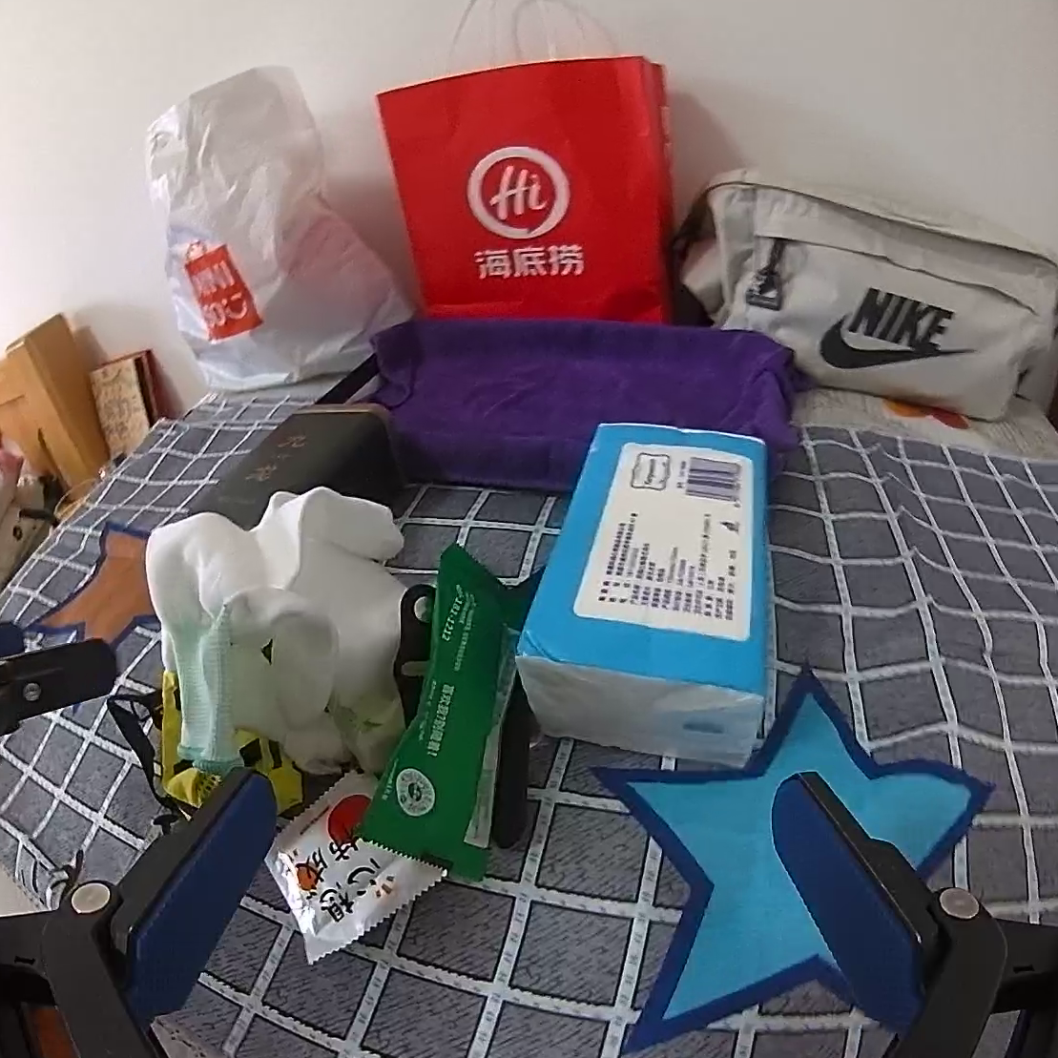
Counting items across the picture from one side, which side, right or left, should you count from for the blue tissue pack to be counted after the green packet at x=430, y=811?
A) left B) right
A

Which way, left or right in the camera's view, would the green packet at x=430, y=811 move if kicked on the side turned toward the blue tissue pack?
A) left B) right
A

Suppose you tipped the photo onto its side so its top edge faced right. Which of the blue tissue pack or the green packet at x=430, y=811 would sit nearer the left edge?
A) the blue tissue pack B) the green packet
B

